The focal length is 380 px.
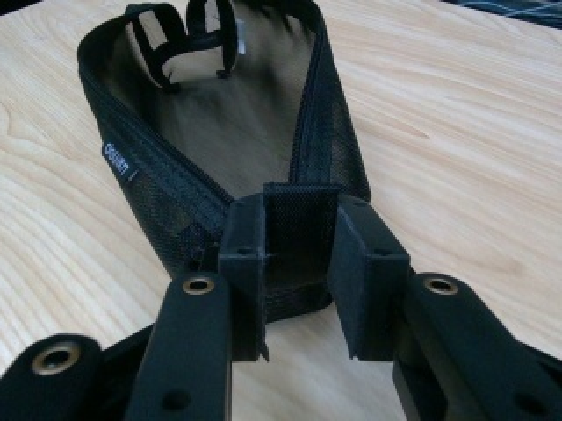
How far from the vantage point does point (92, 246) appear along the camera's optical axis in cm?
18.4

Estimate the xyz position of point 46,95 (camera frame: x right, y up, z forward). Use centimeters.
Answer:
(-17.4, 8.6, 27.2)

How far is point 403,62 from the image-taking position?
29.4 centimetres

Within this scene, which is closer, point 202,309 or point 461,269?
point 202,309

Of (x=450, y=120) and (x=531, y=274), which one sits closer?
(x=531, y=274)

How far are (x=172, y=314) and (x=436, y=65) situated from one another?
0.952 ft

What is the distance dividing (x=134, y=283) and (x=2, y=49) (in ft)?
0.95

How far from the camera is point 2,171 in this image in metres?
0.22

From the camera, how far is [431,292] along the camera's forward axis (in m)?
0.07

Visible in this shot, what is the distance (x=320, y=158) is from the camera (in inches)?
4.82

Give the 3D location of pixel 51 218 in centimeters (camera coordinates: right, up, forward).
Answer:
(-12.2, -0.4, 19.6)

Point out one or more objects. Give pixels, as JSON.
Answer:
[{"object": "black mesh pouch", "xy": [230, 132]}]

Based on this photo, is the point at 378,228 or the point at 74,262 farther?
the point at 74,262

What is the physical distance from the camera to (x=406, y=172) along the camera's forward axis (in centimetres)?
21.6

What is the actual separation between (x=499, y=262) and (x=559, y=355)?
0.140ft

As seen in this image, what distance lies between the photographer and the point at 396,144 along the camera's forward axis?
23.2cm

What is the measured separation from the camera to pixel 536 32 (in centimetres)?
32.0

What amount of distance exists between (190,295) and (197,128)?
18.5 cm
